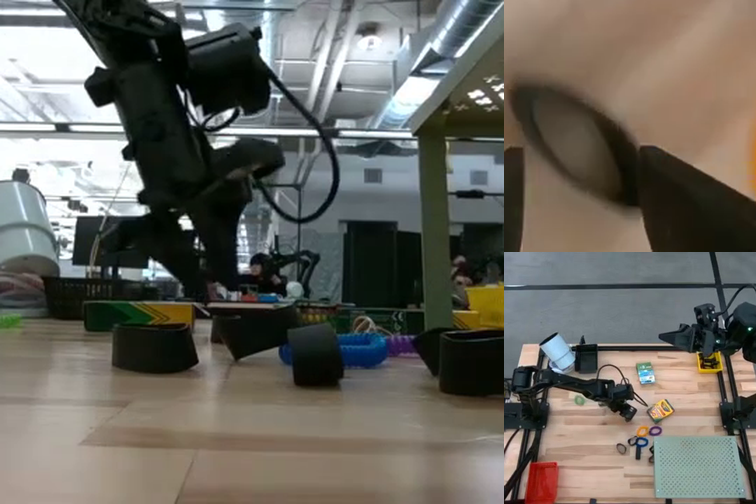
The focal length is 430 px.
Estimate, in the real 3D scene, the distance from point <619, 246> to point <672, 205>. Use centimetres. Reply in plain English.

roughly 7.8 centimetres

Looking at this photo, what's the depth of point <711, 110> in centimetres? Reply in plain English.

Its depth is about 17.0 centimetres.

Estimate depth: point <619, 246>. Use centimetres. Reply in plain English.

About 16.1 centimetres.

